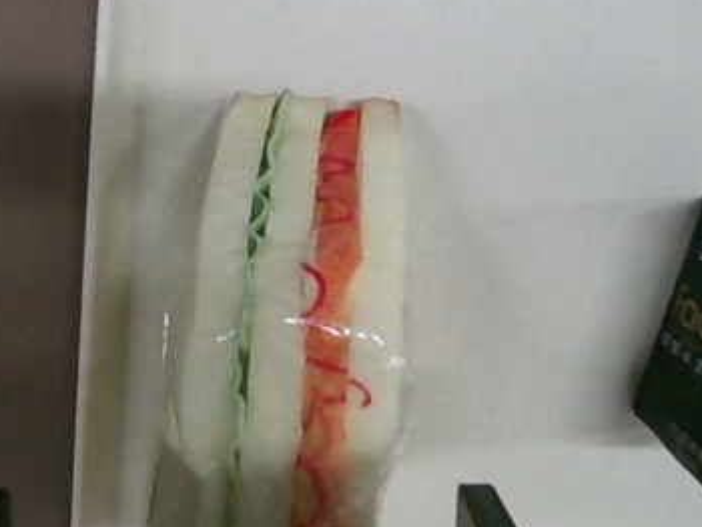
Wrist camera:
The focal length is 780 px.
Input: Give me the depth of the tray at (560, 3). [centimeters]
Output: Estimated at 22.1 cm.
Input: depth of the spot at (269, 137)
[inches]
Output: It's roughly 7.4 in from the lens.
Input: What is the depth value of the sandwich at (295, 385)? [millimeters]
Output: I'd estimate 159 mm.
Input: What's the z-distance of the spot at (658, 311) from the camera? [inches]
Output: Looks like 9.8 in.
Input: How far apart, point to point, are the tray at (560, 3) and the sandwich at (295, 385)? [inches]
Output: Best guess: 5.4 in.
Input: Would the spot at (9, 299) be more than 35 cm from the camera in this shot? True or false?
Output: False
